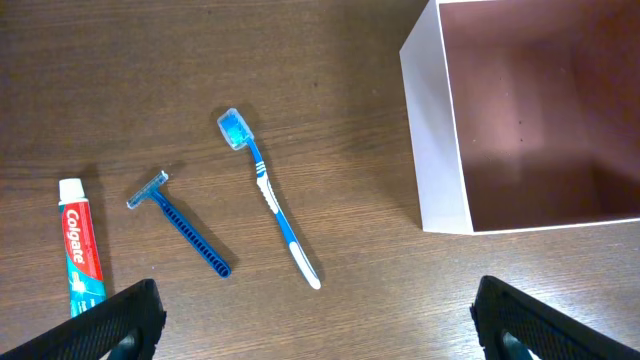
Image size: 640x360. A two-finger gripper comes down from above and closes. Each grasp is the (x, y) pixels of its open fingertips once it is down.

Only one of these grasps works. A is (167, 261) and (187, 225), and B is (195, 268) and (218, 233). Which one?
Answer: B

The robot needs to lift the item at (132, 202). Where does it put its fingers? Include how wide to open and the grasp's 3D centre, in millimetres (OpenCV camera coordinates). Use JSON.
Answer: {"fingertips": [[165, 235], [188, 202]], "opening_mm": 37, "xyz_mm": [-137, 36, 307]}

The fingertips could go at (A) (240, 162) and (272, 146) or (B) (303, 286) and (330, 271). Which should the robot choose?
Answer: A

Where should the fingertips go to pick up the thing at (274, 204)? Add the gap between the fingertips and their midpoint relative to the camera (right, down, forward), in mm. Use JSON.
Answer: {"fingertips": [[238, 197], [290, 170]], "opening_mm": 56, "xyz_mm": [-55, 4, 315]}

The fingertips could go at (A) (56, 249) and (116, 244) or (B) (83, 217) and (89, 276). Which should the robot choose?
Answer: A

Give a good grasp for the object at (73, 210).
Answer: [[61, 246], [109, 237]]

